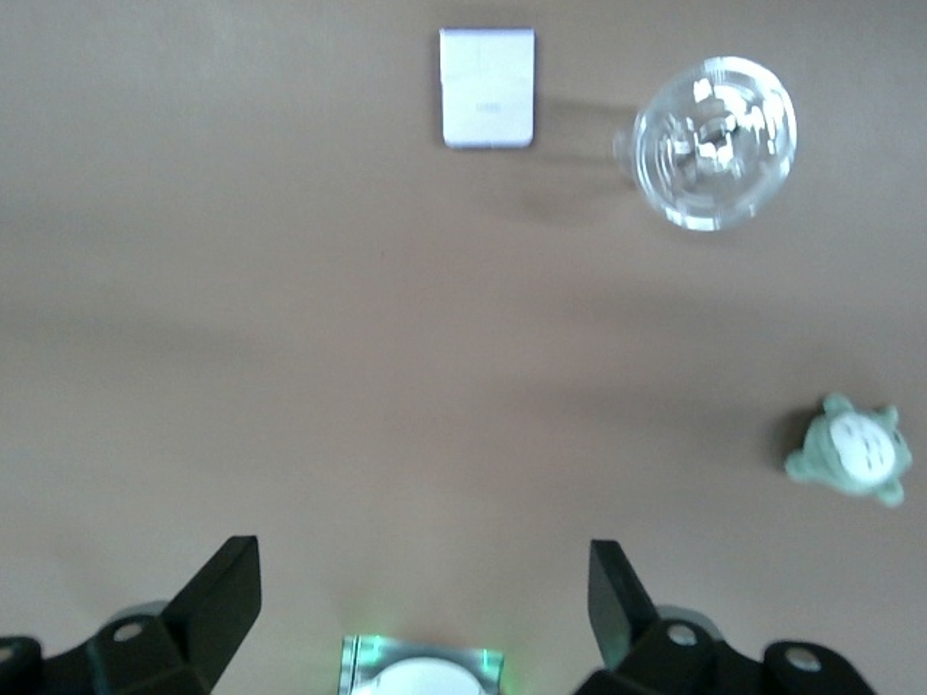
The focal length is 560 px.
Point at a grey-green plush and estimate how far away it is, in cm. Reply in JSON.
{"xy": [853, 452], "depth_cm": 50.5}
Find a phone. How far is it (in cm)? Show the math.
Pixel: (488, 87)
Edge pixels: (439, 88), (536, 88)
Apparent size = 536 - 439 = 97 px
Actual size ~ 7.9 cm
Depth = focal length * actual size / apparent size = 560 * 7.9 / 97 = 45.6 cm
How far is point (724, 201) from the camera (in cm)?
35.8
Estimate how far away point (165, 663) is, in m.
0.099
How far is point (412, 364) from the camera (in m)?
0.548
